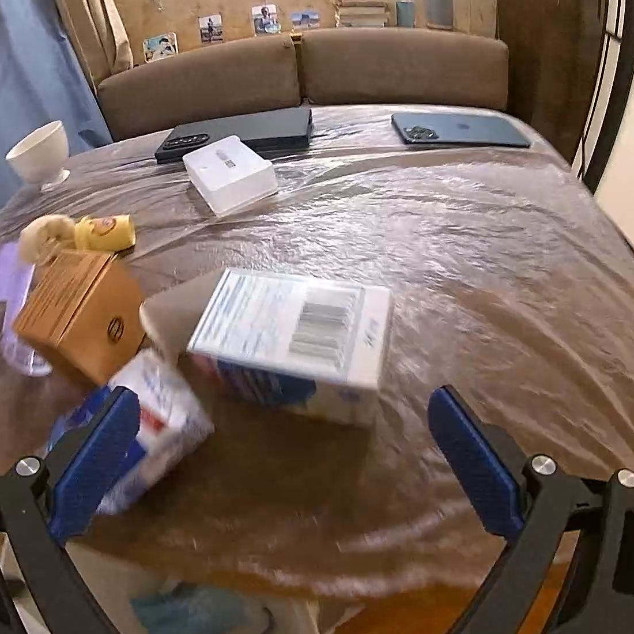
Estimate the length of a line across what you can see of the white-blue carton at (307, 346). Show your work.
Physical size: about 7.8 cm
Edge pixels: (194, 329), (383, 358)
Apparent size = sqrt((383 - 194)^2 + (358 - 329)^2) = 191 px
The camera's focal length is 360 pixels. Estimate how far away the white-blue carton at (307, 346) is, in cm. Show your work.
Distance = focal length * physical size / apparent size = 360 * 7.8 / 191 = 14.7 cm
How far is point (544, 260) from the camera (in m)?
0.20
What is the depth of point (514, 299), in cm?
19.0
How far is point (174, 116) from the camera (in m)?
1.51
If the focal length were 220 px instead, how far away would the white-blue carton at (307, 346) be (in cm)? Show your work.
Distance = focal length * physical size / apparent size = 220 * 7.8 / 191 = 9.0 cm
